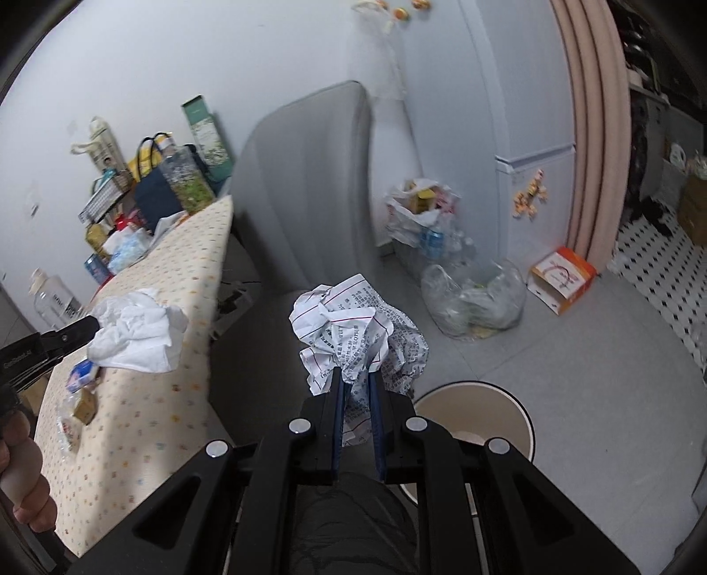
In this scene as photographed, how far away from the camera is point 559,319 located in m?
0.845

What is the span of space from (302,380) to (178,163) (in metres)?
0.593

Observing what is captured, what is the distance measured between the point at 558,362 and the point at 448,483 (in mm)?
999

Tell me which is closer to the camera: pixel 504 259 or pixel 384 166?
pixel 504 259

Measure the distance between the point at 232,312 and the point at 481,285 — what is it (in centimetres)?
101.5

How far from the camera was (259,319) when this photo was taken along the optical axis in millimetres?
693

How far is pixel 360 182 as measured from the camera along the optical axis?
0.322 meters

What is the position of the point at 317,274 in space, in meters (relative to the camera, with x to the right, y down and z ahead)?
(-0.089, -0.071, 0.664)

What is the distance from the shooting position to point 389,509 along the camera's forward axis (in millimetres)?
284

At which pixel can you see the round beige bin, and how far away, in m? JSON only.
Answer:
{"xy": [508, 400], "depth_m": 0.388}

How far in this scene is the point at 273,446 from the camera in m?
0.065

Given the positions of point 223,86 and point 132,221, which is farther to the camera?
point 223,86

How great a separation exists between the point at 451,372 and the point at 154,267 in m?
0.920

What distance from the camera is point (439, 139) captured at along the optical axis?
839 mm

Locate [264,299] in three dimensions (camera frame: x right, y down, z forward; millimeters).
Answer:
(-252, -11, 742)

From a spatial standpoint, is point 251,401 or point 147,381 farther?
point 251,401

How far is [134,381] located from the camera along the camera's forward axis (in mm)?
219

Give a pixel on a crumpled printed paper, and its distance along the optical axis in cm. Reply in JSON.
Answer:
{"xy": [358, 327], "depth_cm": 11.7}

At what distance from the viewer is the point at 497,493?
0.152 feet
